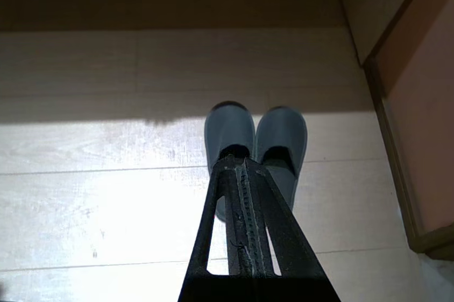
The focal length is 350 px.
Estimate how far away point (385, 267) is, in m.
0.679
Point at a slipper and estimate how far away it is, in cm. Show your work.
Location: (228, 126)
Opposite edges: (204, 139), (254, 132)
Apparent size = √((254 - 204)² + (139 - 132)²) = 50 px
Real size ≈ 10.7 cm
Depth = focal length · real size / apparent size = 350 · 10.7 / 50 = 74.9 cm
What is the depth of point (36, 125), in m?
0.761
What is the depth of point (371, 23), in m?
0.799
